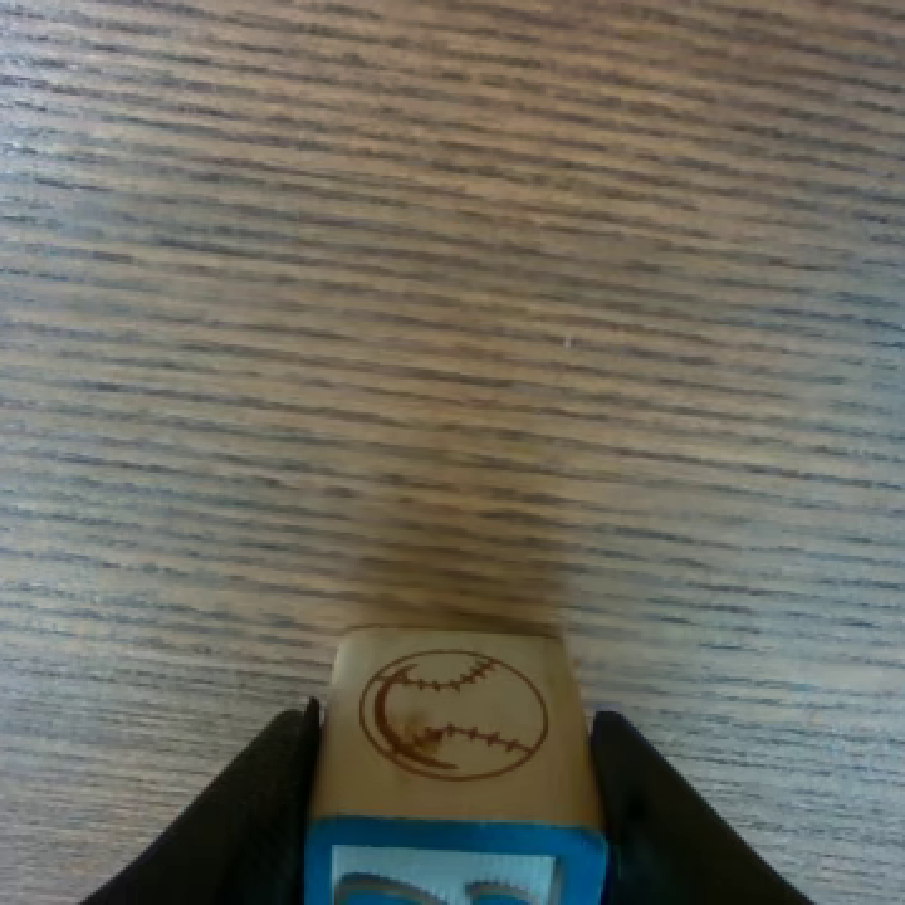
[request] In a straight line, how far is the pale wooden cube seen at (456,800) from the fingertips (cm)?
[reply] 1.8
